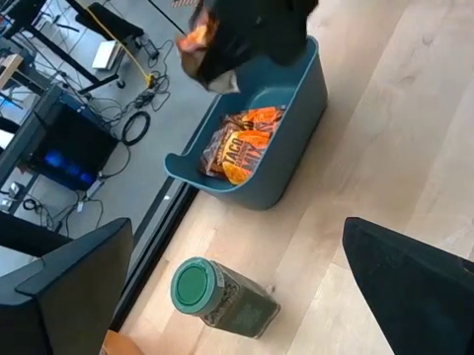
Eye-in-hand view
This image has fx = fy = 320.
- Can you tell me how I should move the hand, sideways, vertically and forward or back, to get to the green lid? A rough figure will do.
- 0 centimeters left, 11 centimeters down and 10 centimeters forward in the gripper frame.
